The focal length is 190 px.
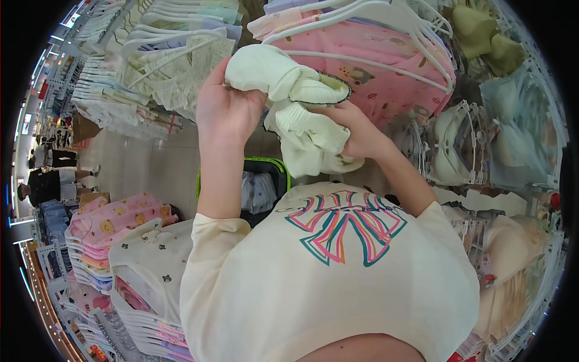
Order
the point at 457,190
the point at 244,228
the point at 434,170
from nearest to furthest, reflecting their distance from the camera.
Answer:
the point at 244,228, the point at 434,170, the point at 457,190

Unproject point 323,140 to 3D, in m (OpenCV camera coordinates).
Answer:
(0.034, -0.052, 0.194)

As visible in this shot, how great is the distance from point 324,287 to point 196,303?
0.138 m

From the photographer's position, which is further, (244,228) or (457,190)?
(457,190)

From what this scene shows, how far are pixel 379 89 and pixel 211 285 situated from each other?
0.476 m

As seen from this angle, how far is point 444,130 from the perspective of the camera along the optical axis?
0.482 meters

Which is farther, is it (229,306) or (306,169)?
(306,169)

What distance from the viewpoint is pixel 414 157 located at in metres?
0.818

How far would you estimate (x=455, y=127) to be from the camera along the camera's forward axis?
0.456 metres

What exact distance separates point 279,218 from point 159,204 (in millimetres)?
1032

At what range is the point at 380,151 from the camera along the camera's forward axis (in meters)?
0.244

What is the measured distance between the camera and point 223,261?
0.674 ft

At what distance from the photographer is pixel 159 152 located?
4.892 ft

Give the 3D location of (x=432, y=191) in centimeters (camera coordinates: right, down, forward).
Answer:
(26.8, 0.7, 28.0)

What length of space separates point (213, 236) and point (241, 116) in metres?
0.176

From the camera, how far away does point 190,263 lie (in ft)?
0.666

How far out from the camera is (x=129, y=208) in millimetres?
696

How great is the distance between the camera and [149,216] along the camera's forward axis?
0.773 meters

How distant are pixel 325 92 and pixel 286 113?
0.134ft

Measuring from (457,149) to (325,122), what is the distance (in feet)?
2.320

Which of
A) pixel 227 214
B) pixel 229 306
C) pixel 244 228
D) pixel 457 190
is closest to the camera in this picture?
pixel 229 306

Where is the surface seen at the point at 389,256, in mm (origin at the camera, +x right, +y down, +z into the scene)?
(113, 79, 182)
